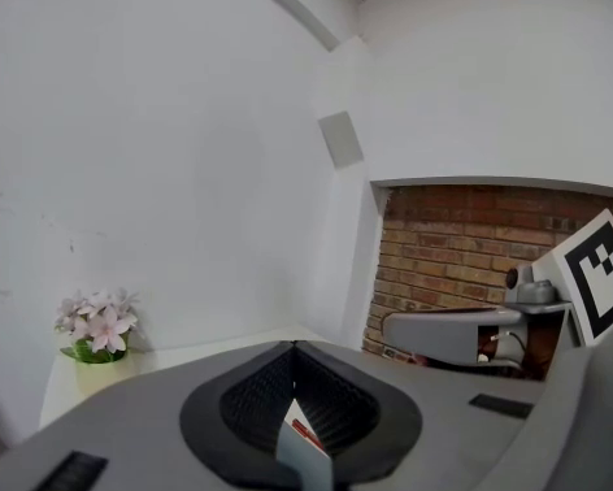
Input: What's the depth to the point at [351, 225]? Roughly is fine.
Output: It's 82 centimeters away.
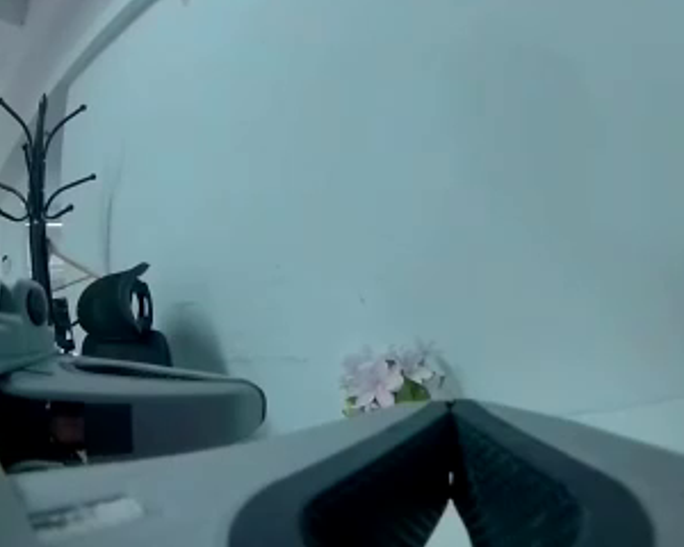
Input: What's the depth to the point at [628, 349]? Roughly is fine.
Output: It's 45 centimeters away.
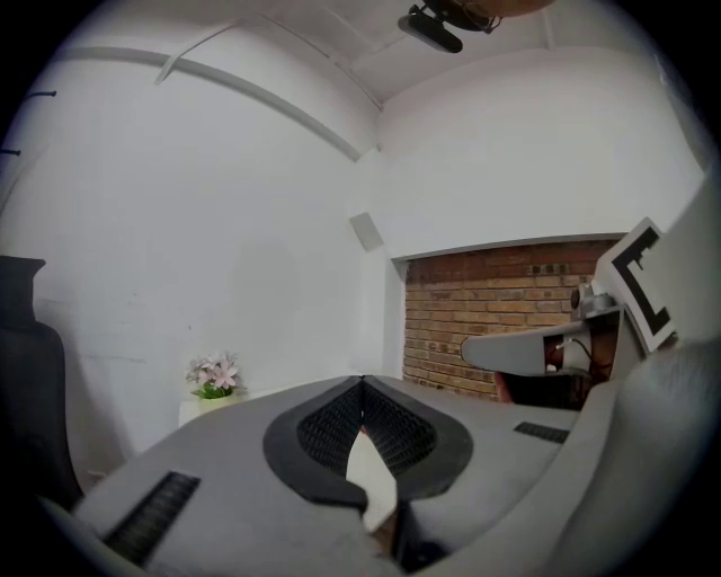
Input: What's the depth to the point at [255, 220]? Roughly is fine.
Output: It's 61 centimeters away.
